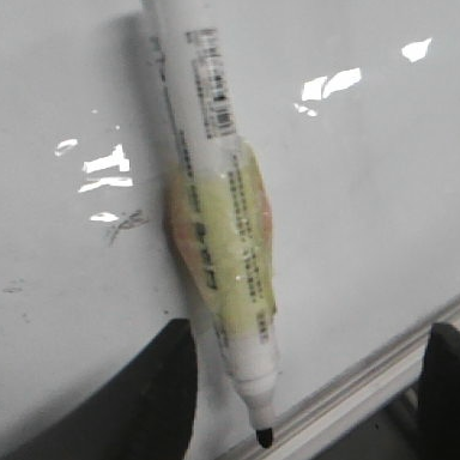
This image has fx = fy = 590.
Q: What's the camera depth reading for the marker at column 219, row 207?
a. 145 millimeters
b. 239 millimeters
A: a
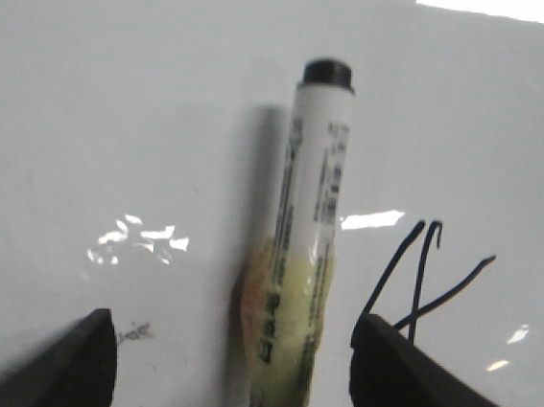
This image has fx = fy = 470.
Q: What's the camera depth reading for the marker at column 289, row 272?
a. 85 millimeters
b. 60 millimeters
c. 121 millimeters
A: c
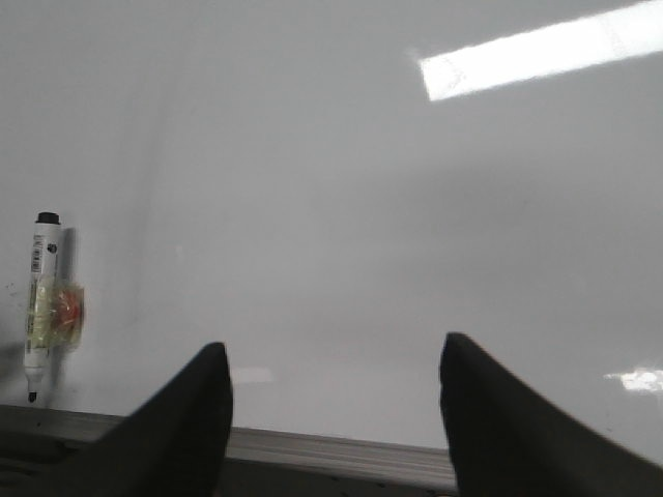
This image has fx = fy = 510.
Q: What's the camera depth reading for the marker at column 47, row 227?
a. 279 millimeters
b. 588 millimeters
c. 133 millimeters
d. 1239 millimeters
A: a
